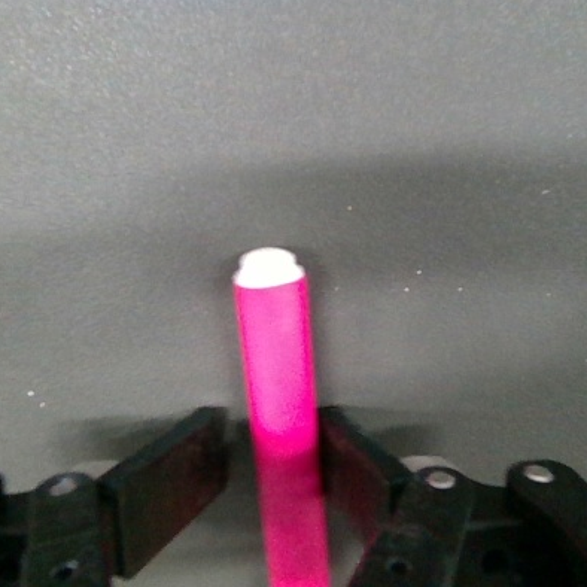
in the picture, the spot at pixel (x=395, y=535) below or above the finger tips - below
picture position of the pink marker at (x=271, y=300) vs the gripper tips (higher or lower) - higher
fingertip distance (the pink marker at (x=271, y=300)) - 6.5 cm
